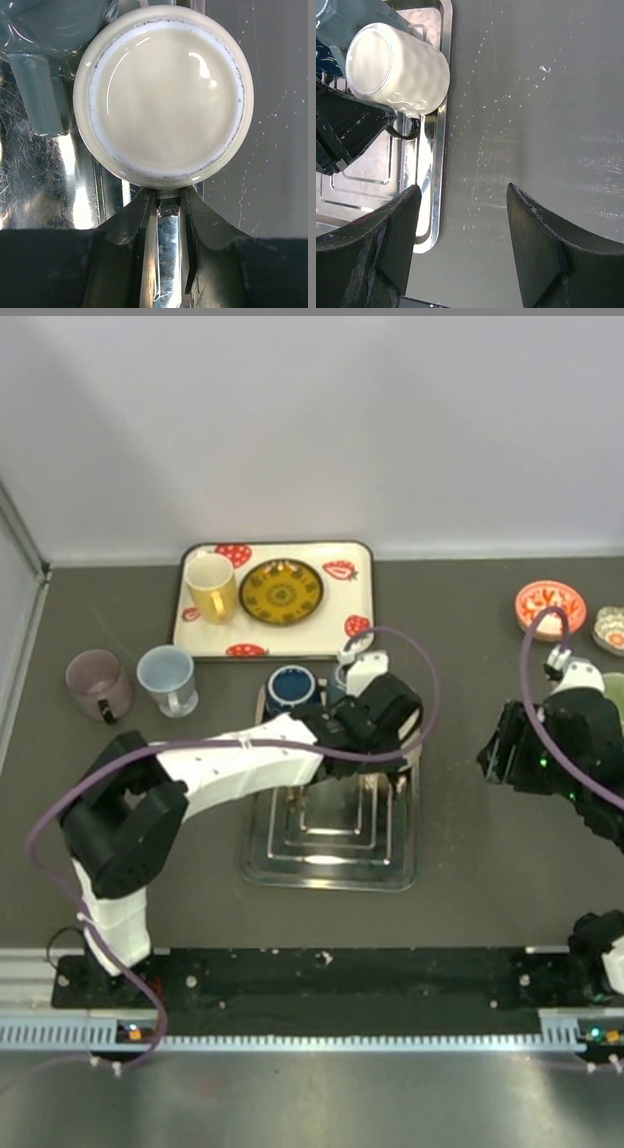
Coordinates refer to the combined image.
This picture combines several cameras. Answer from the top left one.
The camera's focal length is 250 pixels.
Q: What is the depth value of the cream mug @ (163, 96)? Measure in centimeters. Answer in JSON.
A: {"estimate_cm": 11.1}
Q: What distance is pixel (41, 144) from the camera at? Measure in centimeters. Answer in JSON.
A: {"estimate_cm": 18.7}
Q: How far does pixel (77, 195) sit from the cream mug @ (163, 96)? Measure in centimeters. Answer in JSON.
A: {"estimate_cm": 12.5}
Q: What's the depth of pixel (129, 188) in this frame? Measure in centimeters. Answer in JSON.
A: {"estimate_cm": 20.9}
